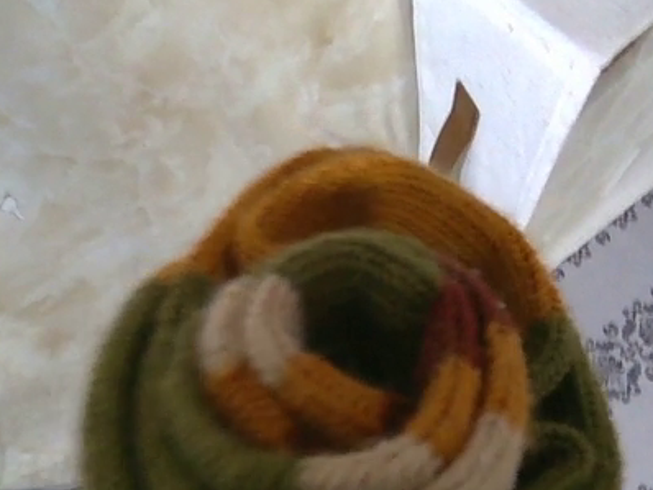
### Could you work out the distance between point (202, 231) and point (105, 92), in centimetres?
12.9

### How far does the camera sit from point (105, 92), in centimetres?
23.9

### Of point (463, 25) and point (33, 480), is the latter farther from the camera?
Yep.

### Point (202, 231): more than 80 cm from the lens or not?
Nope.

